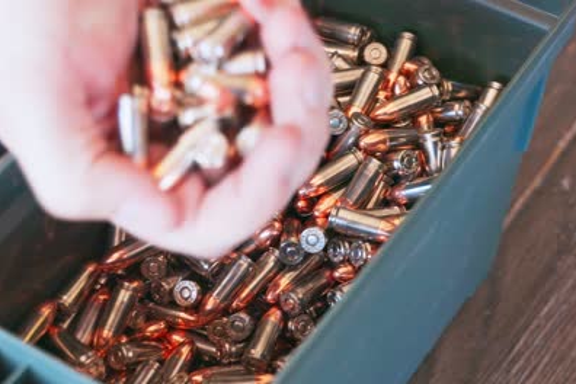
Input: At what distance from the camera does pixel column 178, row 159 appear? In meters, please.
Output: 0.415 metres
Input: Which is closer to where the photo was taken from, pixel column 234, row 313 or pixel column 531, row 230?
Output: Pixel column 234, row 313
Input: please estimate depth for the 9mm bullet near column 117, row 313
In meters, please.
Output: 0.501 metres
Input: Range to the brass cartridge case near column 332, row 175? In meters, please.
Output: 0.520 metres
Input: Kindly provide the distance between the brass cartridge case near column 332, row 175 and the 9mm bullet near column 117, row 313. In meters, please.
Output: 0.095 metres
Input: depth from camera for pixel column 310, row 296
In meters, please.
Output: 0.504 metres
